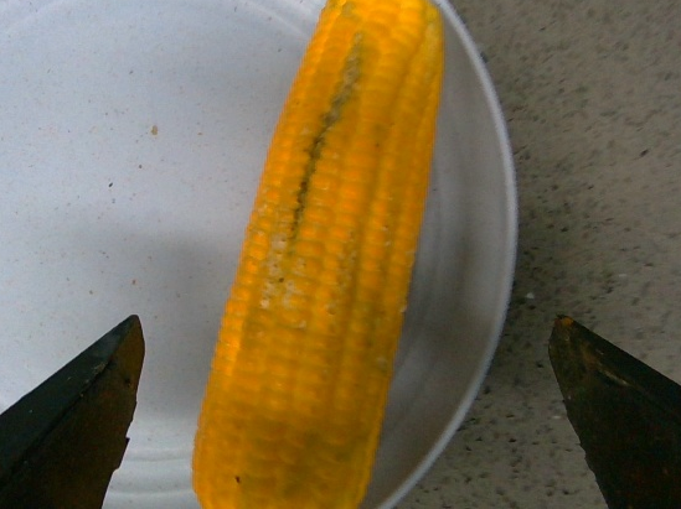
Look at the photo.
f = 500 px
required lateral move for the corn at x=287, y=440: left
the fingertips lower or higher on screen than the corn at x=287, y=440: higher
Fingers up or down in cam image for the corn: down
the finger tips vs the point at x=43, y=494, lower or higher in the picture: higher
